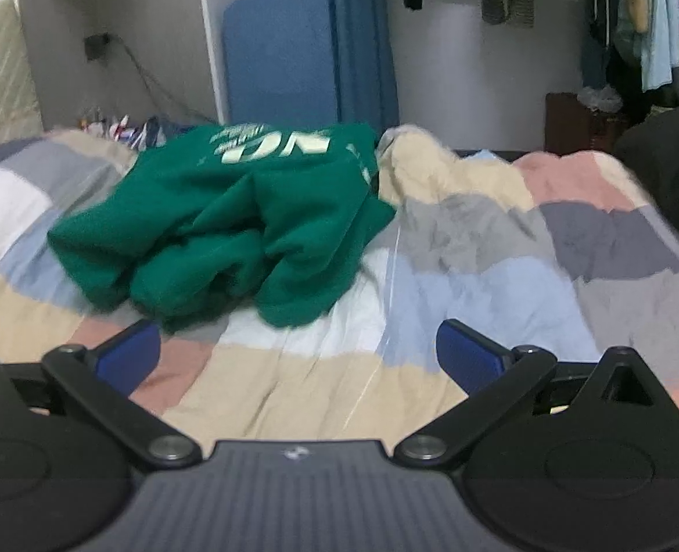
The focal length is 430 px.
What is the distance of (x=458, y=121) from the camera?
7.526ft

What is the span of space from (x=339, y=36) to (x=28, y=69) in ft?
4.755

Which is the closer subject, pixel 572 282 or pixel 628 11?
pixel 572 282

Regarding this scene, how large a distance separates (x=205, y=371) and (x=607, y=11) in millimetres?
1615

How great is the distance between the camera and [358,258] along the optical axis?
0.504m

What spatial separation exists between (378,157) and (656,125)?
0.545 metres

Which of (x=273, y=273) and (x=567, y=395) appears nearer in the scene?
(x=567, y=395)

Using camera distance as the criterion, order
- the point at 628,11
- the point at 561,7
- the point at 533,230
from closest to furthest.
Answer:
the point at 533,230 → the point at 628,11 → the point at 561,7

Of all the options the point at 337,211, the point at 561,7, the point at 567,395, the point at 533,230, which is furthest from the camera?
the point at 561,7

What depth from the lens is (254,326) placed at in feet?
1.536

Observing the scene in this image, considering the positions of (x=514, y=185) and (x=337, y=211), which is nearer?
(x=337, y=211)

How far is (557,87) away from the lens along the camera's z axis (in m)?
2.085

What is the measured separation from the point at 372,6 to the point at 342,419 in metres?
2.083

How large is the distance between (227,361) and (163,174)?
0.835 ft

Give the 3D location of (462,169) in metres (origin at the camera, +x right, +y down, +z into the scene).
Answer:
(0.208, -0.173, 0.691)

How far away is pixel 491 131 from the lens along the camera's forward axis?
7.548 feet

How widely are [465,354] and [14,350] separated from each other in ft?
1.730

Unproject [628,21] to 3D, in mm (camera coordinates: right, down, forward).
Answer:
(1109, -884, 1127)

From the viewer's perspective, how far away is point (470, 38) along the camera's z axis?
2.002m

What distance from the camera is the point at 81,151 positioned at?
0.789 m

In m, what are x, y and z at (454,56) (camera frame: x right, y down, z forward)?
(0.651, -1.168, 2.072)

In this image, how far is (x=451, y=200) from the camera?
24.09 inches

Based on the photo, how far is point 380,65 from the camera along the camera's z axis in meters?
2.022
